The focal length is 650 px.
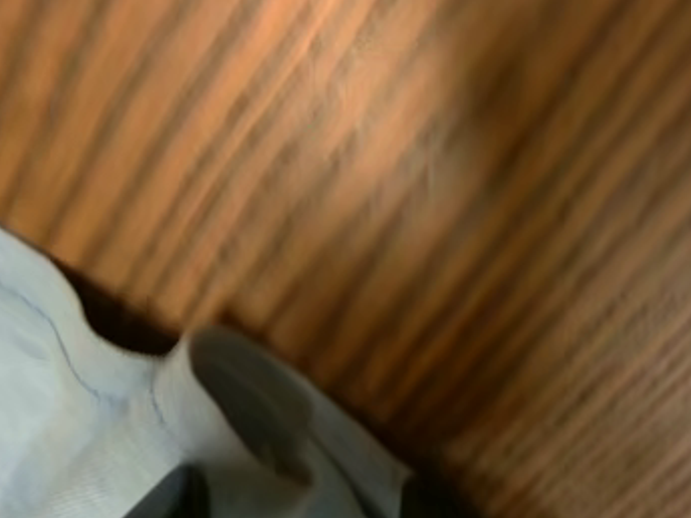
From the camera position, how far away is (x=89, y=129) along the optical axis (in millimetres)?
101

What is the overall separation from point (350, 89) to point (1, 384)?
86 mm

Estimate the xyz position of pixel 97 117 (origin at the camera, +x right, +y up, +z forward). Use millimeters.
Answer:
(-39, 22, 100)

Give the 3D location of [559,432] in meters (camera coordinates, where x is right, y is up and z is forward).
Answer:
(0.032, -0.026, 0.100)

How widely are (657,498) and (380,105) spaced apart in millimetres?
72

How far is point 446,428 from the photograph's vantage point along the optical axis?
0.104 meters

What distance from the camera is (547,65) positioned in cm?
8.6

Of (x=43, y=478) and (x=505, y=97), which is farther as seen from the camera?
(x=43, y=478)

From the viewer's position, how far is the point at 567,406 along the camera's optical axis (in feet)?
0.324

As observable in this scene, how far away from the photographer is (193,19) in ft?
0.305

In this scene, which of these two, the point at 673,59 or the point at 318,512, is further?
the point at 318,512

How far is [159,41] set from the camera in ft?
0.311

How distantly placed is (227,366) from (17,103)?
0.180 ft

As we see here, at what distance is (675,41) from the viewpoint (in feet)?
0.271

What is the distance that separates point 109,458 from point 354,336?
51mm

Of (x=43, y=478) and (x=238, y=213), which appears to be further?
(x=43, y=478)

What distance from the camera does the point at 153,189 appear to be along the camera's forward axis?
0.334 ft

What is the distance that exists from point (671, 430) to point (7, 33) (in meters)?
0.118

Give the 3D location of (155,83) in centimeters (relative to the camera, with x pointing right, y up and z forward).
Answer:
(-2.9, 2.7, 9.7)

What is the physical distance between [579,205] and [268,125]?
0.147 feet

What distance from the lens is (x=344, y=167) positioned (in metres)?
0.095
